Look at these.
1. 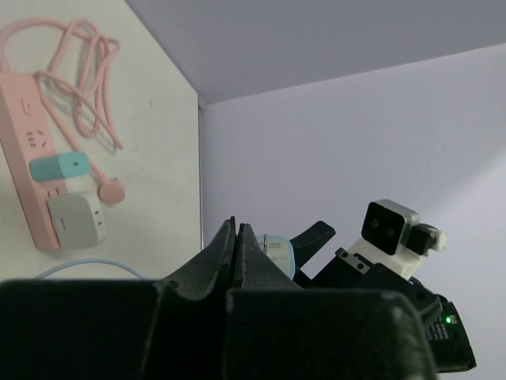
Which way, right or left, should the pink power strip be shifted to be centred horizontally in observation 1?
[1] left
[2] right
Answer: 2
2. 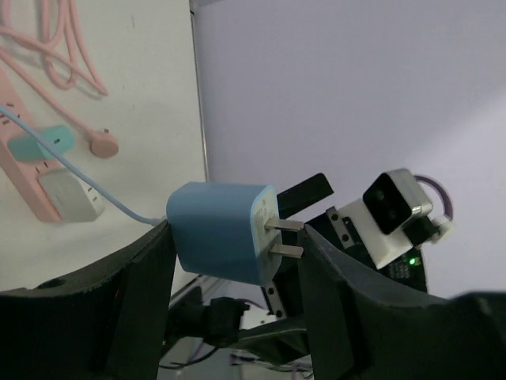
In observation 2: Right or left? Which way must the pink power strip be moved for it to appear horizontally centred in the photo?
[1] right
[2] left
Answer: 1
